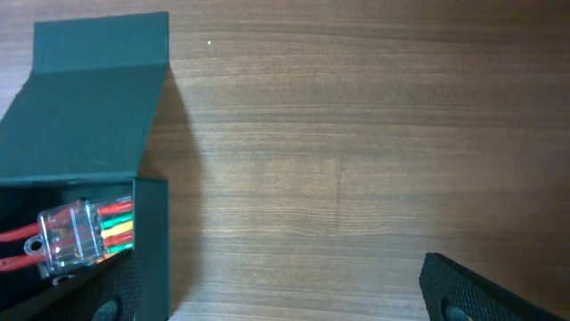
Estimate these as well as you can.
For alignment with the lid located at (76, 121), is a rightward move of the end effector required? (yes/no)

no

How much more forward travel do the fingers need to be level with the lid, in millimetres? No need to be exact.

About 269 millimetres.

